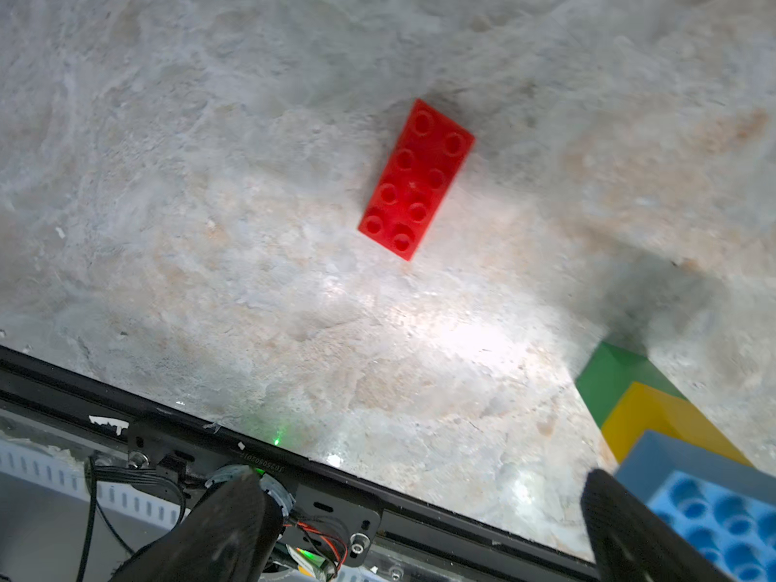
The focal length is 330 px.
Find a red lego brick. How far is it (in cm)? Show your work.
Location: (434, 144)
Edge pixels: (386, 165), (443, 196)
Size in pixels = √((443 − 386)² + (196 − 165)²) = 65 px
True size ≈ 3.1 cm
Depth = focal length × true size / size in pixels = 330 × 3.1 / 65 = 15.7 cm
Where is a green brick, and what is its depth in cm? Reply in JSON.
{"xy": [616, 366], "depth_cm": 17.5}
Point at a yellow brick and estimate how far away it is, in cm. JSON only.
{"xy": [648, 409], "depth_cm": 14.5}
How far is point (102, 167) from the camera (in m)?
0.187
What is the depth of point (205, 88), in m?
0.168
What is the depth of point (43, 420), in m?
0.252
